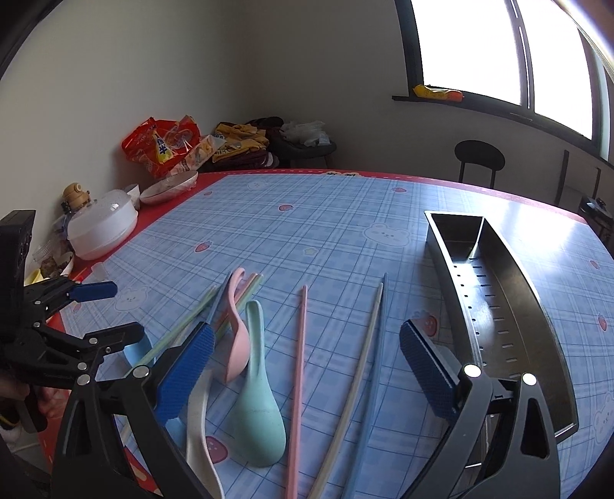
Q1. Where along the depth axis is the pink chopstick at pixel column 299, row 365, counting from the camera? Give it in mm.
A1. 175 mm

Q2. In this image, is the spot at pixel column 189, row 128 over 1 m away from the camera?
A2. no

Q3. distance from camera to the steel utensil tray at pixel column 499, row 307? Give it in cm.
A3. 18.0 cm

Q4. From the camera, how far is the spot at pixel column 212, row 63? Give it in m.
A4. 0.798 m

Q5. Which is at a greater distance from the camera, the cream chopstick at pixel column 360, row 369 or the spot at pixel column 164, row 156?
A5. the spot at pixel column 164, row 156

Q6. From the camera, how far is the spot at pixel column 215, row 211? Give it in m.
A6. 0.456 m

